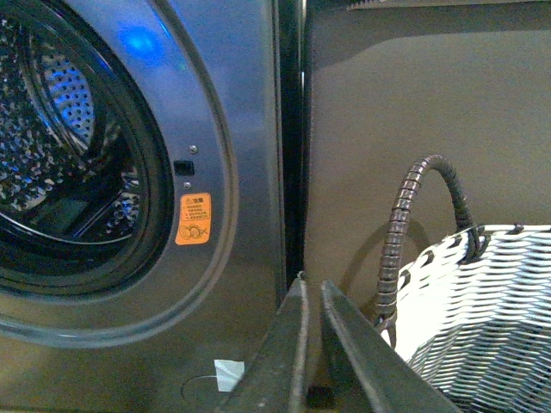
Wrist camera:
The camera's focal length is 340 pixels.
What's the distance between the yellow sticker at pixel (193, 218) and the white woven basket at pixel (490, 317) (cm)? Approx. 32.4cm.
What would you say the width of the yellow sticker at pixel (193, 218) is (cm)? Approx. 3.3cm.
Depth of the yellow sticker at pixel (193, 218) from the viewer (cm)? Approx. 34.5cm.
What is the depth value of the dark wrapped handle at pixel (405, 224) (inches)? Approx. 7.8in.
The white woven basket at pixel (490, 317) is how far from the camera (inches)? Approx. 14.0in.
